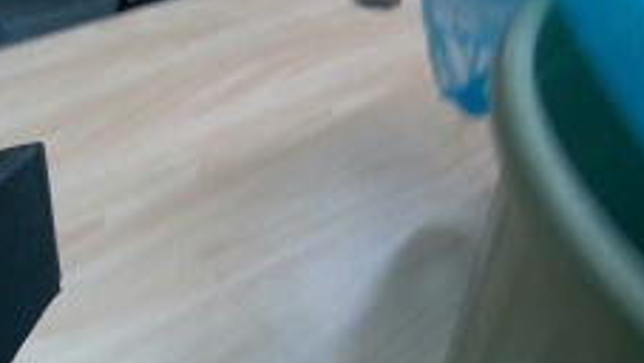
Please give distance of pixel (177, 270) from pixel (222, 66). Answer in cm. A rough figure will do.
19
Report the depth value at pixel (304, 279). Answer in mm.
341
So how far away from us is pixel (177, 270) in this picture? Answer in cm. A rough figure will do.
34
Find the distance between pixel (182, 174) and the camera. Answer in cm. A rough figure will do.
38
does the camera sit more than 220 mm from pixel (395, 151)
Yes
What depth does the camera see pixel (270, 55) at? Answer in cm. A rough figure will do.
48
